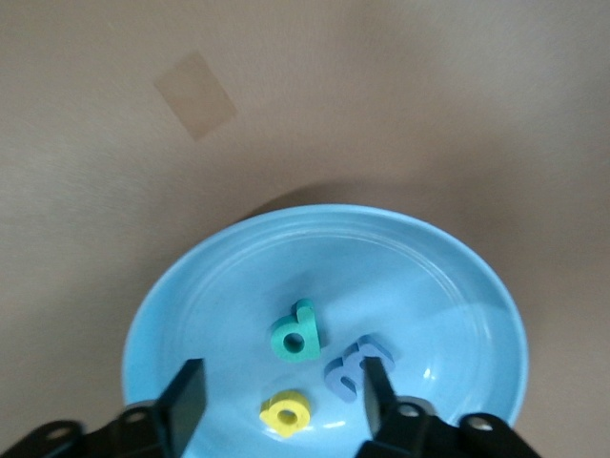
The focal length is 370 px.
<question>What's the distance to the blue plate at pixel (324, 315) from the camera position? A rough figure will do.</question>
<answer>The depth is 19 cm.</answer>
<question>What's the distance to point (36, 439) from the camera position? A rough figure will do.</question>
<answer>The depth is 10 cm.</answer>
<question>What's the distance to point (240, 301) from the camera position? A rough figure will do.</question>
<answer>The depth is 18 cm.</answer>
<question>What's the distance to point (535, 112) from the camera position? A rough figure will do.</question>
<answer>The depth is 16 cm.</answer>
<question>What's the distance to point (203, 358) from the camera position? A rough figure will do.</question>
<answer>The depth is 17 cm.</answer>
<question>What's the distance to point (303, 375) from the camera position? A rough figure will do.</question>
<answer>The depth is 20 cm.</answer>
